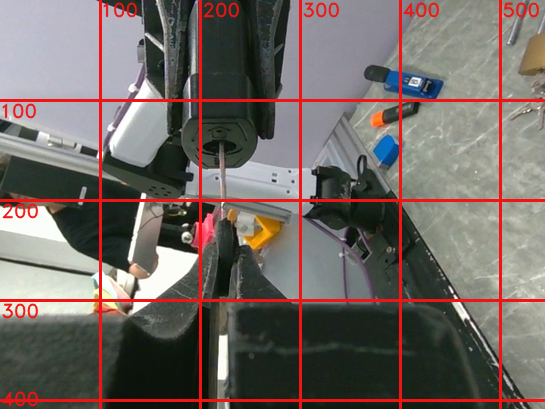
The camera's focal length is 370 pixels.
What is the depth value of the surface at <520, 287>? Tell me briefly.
420 mm, roughly.
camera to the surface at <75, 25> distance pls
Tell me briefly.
Estimated at 687 mm.
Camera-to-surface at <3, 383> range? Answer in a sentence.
I'd say 28 mm.
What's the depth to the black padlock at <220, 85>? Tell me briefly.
124 mm from the camera.
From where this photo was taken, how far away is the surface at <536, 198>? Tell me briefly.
Close to 427 mm.
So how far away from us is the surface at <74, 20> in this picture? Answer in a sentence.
That's 682 mm.
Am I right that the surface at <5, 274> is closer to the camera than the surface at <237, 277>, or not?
no
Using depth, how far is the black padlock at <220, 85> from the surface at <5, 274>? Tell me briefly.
3703 mm or so.
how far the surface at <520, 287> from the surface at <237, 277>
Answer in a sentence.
I get 431 mm.
